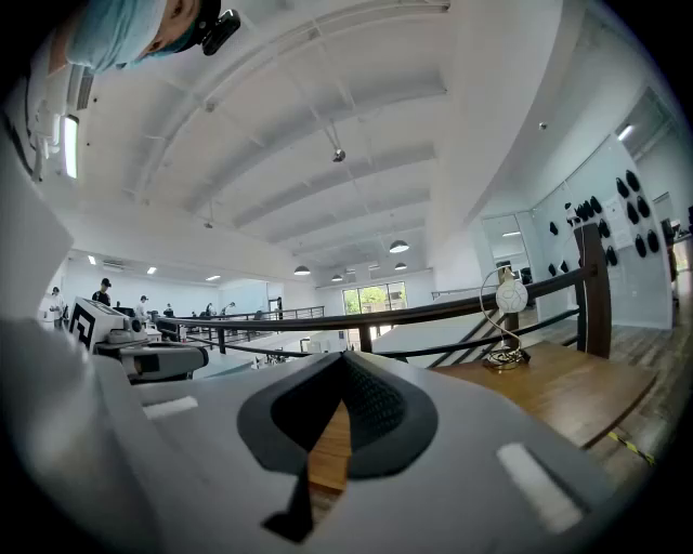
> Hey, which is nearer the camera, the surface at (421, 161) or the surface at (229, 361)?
surface at (229, 361)
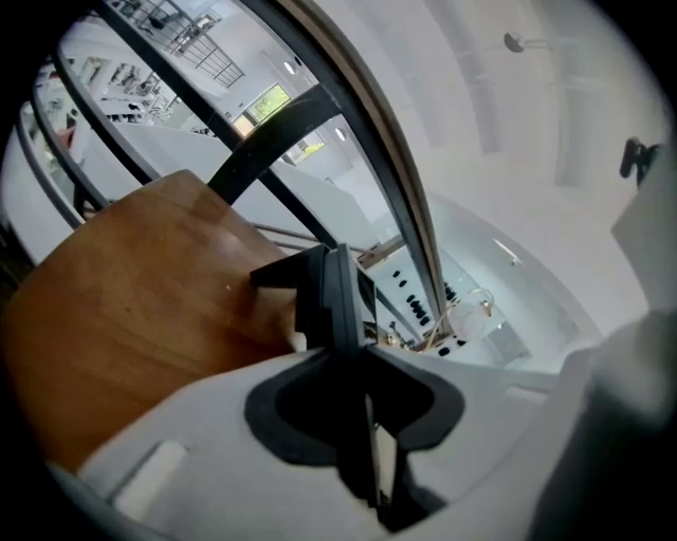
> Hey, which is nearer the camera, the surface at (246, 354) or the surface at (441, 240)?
surface at (246, 354)
